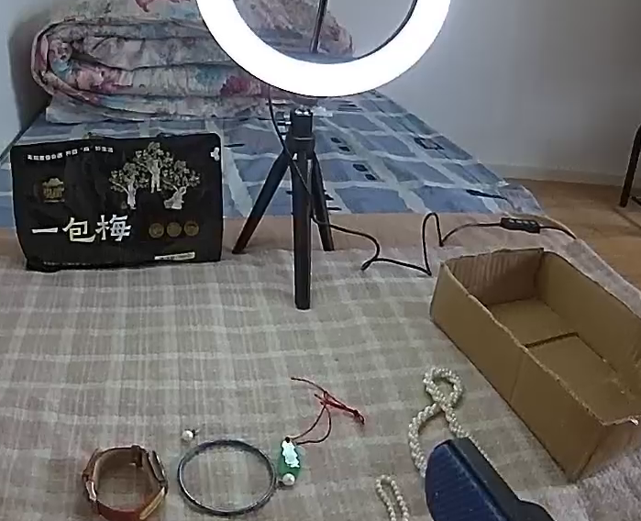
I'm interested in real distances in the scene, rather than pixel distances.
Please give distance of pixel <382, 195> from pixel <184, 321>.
I'd say 0.496 metres.
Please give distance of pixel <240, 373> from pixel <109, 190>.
I'd say 0.261 metres.
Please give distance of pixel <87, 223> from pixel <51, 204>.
I'd say 0.046 metres.
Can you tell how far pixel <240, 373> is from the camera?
0.483 metres from the camera.
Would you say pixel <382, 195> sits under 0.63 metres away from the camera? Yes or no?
No
